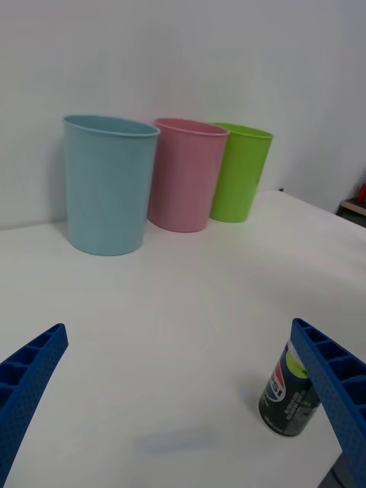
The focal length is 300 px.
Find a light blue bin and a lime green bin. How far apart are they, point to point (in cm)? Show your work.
Light blue bin: pixel (108, 173), depth ≈ 47.7 cm
Lime green bin: pixel (244, 158), depth ≈ 69.3 cm
Difference in the image plane ≈ 27.6 cm
Depth difference = 69.3 - 47.7 = 21.6 cm
Straight-line distance = √(difference in the image plane² + depth difference²) = √(27.6² + 21.6²) = 35.0 cm
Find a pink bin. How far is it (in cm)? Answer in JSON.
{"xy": [187, 163], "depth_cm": 60.7}
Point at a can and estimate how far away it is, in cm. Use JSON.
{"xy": [290, 397], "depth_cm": 28.9}
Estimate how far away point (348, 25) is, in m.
0.922
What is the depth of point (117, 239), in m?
0.544
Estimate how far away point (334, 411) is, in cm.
10.1
